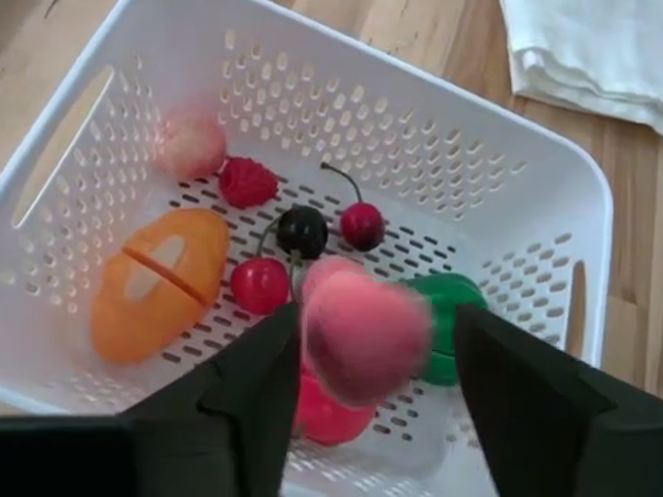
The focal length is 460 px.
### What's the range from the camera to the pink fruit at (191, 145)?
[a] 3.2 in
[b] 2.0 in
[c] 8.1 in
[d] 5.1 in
c

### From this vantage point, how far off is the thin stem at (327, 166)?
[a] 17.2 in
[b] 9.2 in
b

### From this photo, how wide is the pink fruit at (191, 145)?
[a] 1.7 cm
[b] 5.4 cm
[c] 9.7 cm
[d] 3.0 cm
d

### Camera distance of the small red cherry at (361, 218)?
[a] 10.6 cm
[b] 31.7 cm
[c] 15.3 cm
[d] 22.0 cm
d

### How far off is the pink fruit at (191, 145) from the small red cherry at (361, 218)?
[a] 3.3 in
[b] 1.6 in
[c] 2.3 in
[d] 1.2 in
a

